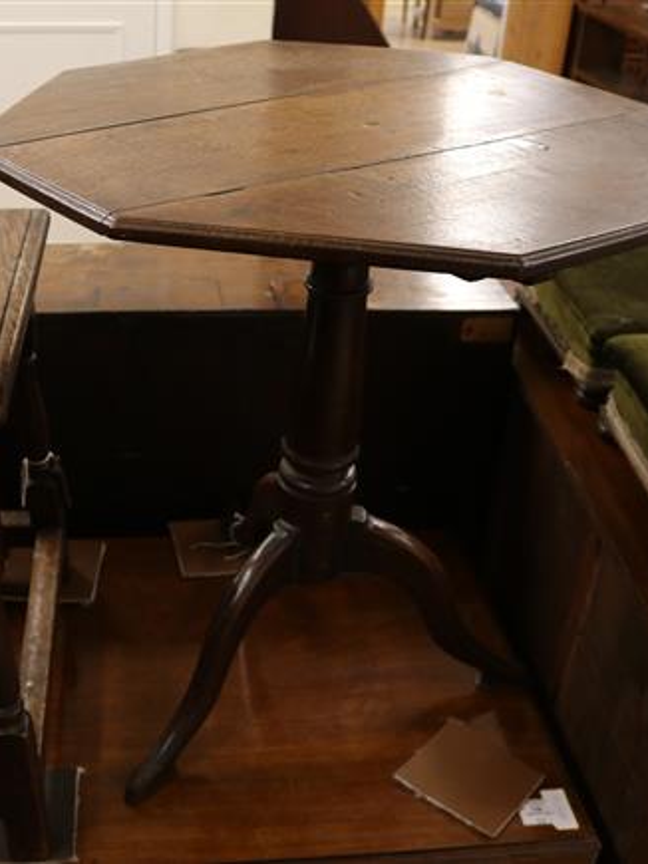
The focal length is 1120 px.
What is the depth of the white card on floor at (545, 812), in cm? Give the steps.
Edges: (518, 813), (575, 813)
Actual size ≈ 8.0 cm
Size in the image = 575 − 518 = 57 px
Depth = focal length × actual size ÷ size in the image = 1120 × 8.0 ÷ 57 = 157.2 cm
